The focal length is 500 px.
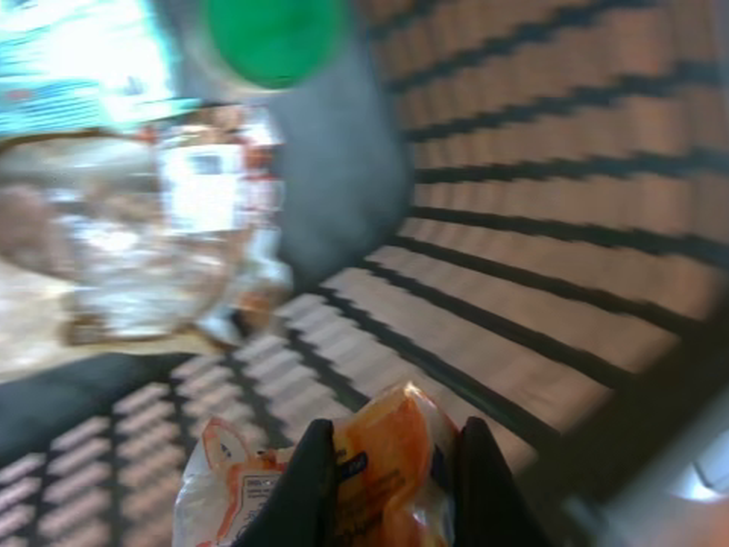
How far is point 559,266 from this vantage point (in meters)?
0.240

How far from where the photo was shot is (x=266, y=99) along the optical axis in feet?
1.034

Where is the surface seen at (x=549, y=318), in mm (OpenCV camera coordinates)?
(81, 20, 214)

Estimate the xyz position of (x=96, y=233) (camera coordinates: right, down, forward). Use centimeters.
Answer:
(-14.5, -2.2, 26.5)

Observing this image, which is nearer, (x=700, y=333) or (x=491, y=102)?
(x=700, y=333)

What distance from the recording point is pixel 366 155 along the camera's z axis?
0.347m

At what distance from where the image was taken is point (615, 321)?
0.644 ft

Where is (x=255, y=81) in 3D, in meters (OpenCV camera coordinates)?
(-0.053, -0.093, 0.240)

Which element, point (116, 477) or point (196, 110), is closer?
point (116, 477)

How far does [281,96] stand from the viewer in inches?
12.59

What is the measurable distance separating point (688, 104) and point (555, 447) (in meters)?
0.140

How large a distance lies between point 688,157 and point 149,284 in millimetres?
272

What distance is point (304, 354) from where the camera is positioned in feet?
0.865

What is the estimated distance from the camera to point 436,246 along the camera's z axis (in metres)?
0.315

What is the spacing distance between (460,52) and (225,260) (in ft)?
0.583

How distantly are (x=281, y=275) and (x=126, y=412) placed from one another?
11.8cm

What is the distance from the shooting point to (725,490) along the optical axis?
0.141 metres

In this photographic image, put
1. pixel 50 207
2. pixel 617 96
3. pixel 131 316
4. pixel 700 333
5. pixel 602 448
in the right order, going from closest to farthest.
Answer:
pixel 602 448 → pixel 700 333 → pixel 617 96 → pixel 50 207 → pixel 131 316

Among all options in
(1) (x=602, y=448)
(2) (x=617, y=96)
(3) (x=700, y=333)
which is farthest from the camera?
(2) (x=617, y=96)

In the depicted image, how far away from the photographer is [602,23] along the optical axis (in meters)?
0.200

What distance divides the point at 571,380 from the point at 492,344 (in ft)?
0.136

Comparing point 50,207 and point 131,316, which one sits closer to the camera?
point 50,207

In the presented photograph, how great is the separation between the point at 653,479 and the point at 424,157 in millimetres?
250
